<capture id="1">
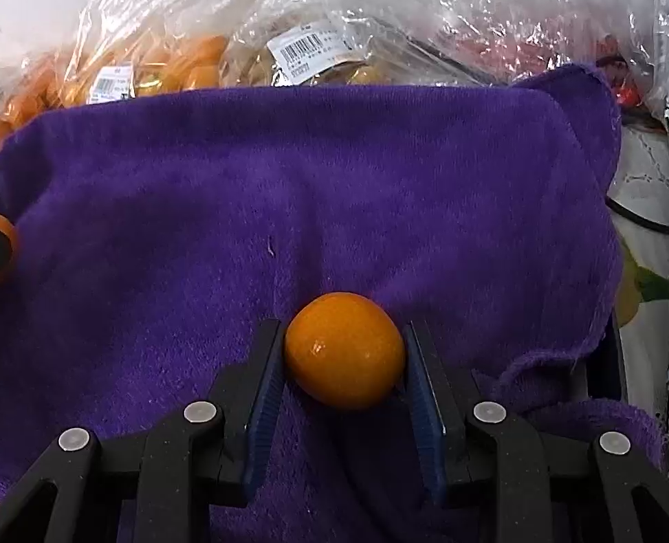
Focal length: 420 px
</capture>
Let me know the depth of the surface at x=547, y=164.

The camera sees the surface at x=547, y=164 at a depth of 0.15 metres.

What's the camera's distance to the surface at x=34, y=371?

From where the picture was taken, the surface at x=34, y=371 is about 0.15 metres away.

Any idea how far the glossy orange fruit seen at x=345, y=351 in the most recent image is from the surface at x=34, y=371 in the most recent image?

The 3D distance between the glossy orange fruit seen at x=345, y=351 in the most recent image and the surface at x=34, y=371 in the most recent image comes to 0.15 metres.

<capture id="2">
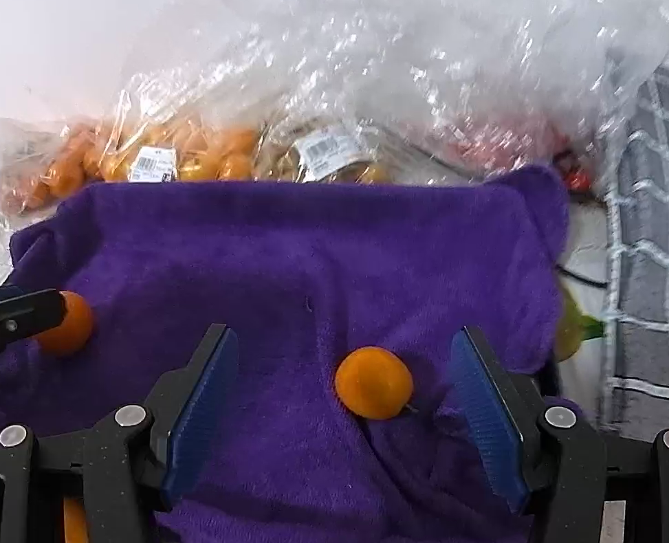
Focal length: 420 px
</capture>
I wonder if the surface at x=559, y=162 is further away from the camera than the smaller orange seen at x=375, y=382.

yes

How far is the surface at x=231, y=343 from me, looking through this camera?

Along the camera's viewing axis, the surface at x=231, y=343 is 0.11 metres out.

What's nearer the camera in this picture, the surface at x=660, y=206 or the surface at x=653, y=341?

The nearer to the camera, of the surface at x=660, y=206 and the surface at x=653, y=341, is the surface at x=653, y=341.

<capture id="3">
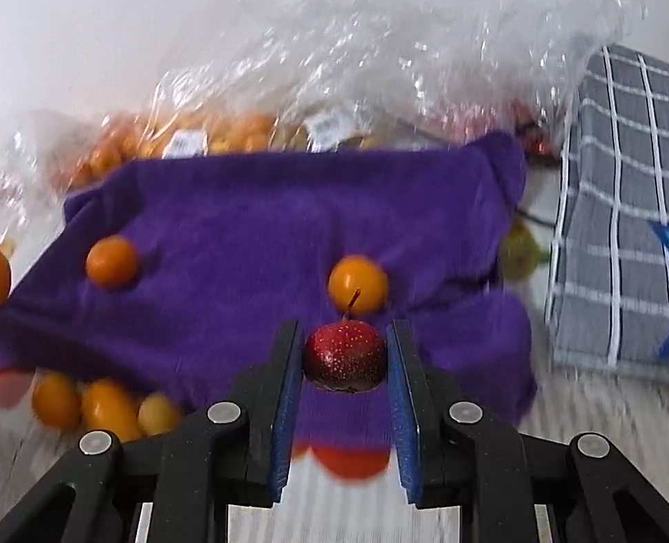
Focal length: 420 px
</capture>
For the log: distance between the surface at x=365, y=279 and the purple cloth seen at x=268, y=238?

The purple cloth seen at x=268, y=238 lies at a distance from the surface at x=365, y=279 of about 0.11 metres.

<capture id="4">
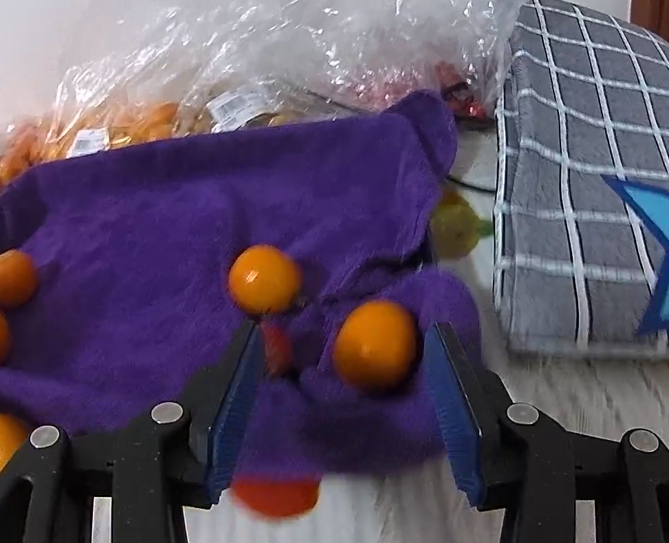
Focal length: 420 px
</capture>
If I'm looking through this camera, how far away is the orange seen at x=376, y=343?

The estimated depth of the orange seen at x=376, y=343 from the camera is 0.16 metres.

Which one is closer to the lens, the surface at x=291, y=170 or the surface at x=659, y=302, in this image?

Between the surface at x=659, y=302 and the surface at x=291, y=170, the nearer to the camera turns out to be the surface at x=659, y=302.

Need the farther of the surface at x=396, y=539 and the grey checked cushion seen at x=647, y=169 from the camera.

Comparing the grey checked cushion seen at x=647, y=169 and the surface at x=396, y=539, the more distant object is the grey checked cushion seen at x=647, y=169.

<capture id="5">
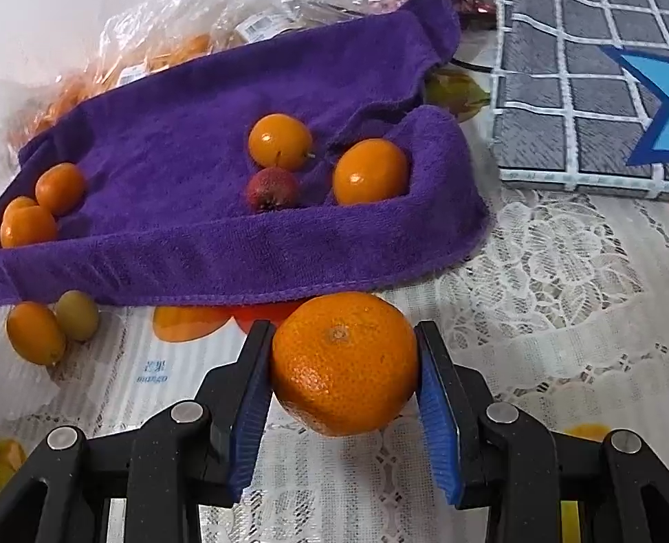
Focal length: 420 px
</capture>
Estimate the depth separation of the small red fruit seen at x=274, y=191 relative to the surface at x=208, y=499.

The distance from the camera to the small red fruit seen at x=274, y=191 exceeds that to the surface at x=208, y=499 by 0.11 metres.

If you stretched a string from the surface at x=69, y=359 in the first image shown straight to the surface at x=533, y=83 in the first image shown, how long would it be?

The straight-line distance between the surface at x=69, y=359 in the first image shown and the surface at x=533, y=83 in the first image shown is 0.25 metres.

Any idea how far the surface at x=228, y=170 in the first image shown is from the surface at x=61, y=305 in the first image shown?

Going straight from the surface at x=228, y=170 in the first image shown to the surface at x=61, y=305 in the first image shown covers 0.11 metres.

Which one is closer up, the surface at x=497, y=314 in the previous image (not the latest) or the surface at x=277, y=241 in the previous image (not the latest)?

Between the surface at x=497, y=314 in the previous image (not the latest) and the surface at x=277, y=241 in the previous image (not the latest), the one more in the foreground is the surface at x=497, y=314 in the previous image (not the latest).

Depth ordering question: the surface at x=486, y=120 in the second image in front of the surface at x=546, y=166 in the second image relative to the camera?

no

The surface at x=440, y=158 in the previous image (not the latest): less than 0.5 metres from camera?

yes

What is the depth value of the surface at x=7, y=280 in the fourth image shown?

The distance from the camera to the surface at x=7, y=280 in the fourth image shown is 0.21 metres.

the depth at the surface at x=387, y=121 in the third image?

The depth of the surface at x=387, y=121 in the third image is 0.35 metres.

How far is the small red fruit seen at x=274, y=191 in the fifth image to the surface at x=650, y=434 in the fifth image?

Going straight from the small red fruit seen at x=274, y=191 in the fifth image to the surface at x=650, y=434 in the fifth image covers 0.17 metres.

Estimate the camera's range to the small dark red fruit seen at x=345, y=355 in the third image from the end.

The camera is separated from the small dark red fruit seen at x=345, y=355 in the third image from the end by 0.11 metres.

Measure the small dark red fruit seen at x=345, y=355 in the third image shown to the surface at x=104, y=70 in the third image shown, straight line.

A straight line from the small dark red fruit seen at x=345, y=355 in the third image shown to the surface at x=104, y=70 in the third image shown would be 0.56 metres long.

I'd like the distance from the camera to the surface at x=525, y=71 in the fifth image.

The distance between the camera and the surface at x=525, y=71 in the fifth image comes out to 0.20 metres.

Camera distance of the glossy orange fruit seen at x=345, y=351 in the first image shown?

From the lens, the glossy orange fruit seen at x=345, y=351 in the first image shown is about 0.11 metres away.

